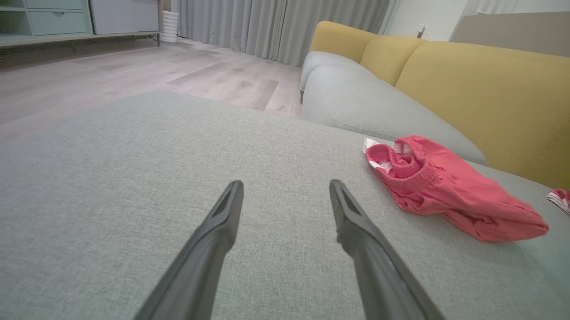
[request] What is the depth separation between point [261, 158] and point [376, 82], the farther of the two? Tell me briefly.
[reply] Point [376, 82] is more remote from the camera than point [261, 158] by 0.915 m.
[request] Point [376, 82] and point [256, 256]: distance? Tell me briefly.
[reply] The Euclidean distance from point [376, 82] to point [256, 256] measures 1.272 m.
[request] Work out how far point [230, 84] is from the camera's viewpoint. Tell me briefly.
[reply] The distance between the lens and point [230, 84] is 1.816 m.
